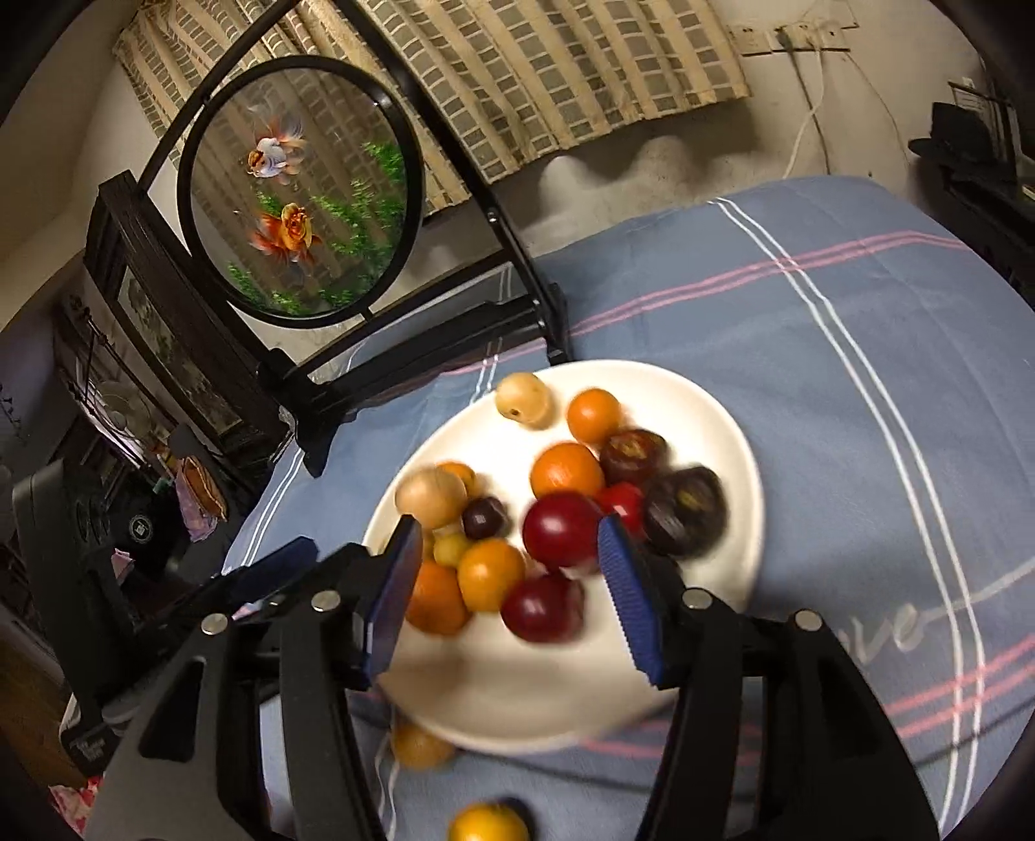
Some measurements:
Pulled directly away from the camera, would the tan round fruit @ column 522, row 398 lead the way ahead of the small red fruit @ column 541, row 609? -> yes
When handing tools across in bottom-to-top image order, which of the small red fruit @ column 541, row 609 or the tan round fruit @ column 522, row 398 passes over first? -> the small red fruit
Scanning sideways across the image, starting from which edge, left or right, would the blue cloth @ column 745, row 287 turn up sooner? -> right
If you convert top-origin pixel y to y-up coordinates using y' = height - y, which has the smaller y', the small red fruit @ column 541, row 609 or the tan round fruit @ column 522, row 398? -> the small red fruit
